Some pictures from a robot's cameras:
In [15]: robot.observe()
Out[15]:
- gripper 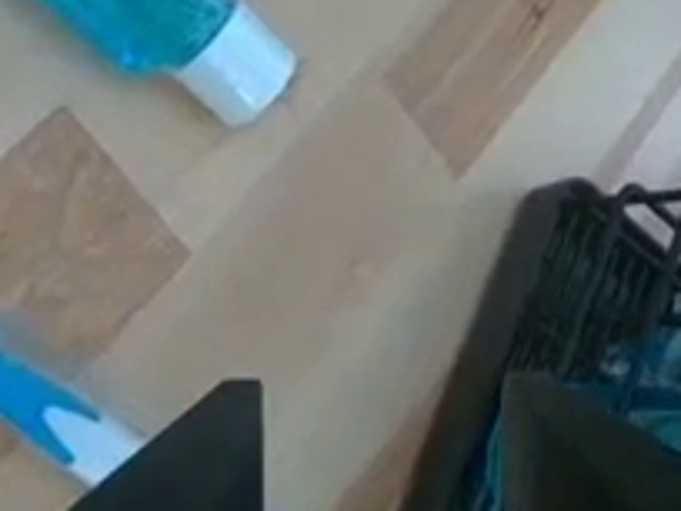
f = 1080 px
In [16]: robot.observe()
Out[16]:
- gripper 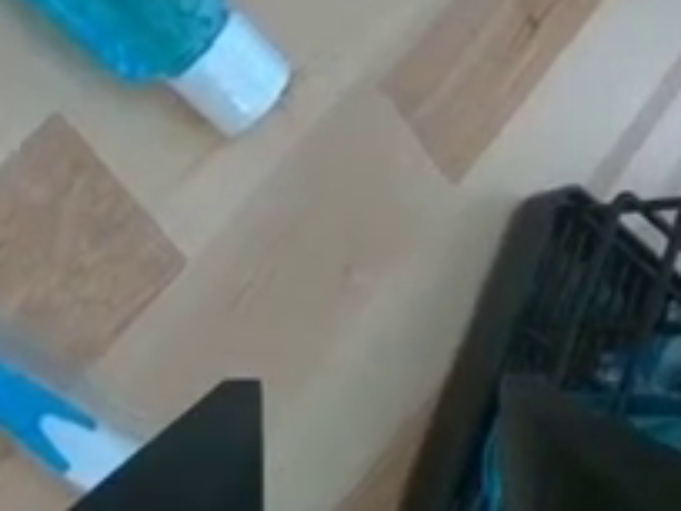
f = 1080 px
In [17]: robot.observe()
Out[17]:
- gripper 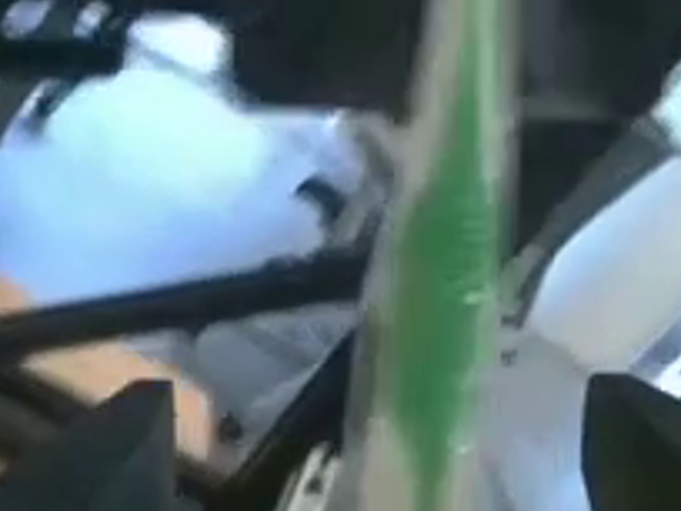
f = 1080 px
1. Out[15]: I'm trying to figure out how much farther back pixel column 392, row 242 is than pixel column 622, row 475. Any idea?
206 millimeters
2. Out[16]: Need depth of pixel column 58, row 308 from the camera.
234 millimeters
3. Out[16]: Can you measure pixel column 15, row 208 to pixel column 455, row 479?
133 millimeters
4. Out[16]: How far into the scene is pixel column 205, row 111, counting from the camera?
245 millimeters
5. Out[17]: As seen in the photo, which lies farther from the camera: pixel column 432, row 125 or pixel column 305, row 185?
Pixel column 305, row 185
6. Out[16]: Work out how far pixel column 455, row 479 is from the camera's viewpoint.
284 millimeters
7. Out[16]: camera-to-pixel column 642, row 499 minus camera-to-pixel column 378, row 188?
-209 millimeters
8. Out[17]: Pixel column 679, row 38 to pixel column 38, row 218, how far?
2726 millimeters
